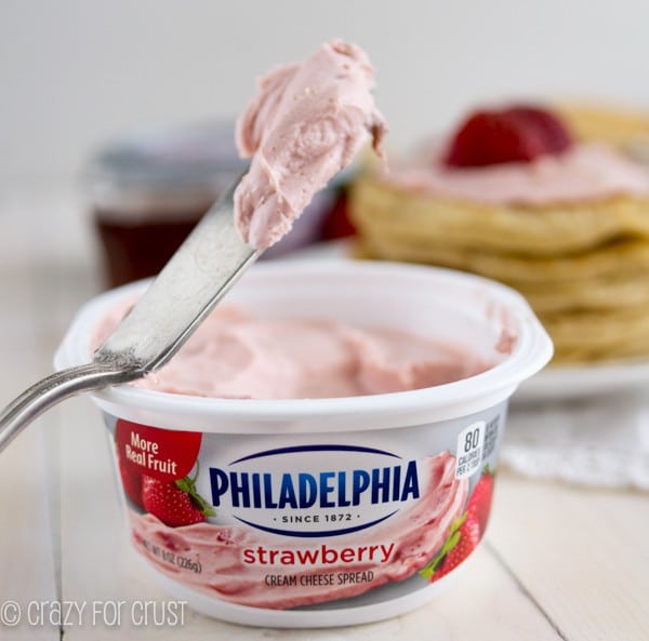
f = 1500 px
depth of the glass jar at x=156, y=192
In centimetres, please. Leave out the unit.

55.9

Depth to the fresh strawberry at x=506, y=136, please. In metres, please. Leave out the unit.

0.489

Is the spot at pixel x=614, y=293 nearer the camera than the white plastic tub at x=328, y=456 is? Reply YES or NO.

NO

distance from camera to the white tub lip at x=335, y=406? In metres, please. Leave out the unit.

0.319

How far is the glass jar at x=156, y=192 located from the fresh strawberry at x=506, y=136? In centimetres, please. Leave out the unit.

14.1

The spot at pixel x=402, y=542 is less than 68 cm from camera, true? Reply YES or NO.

YES

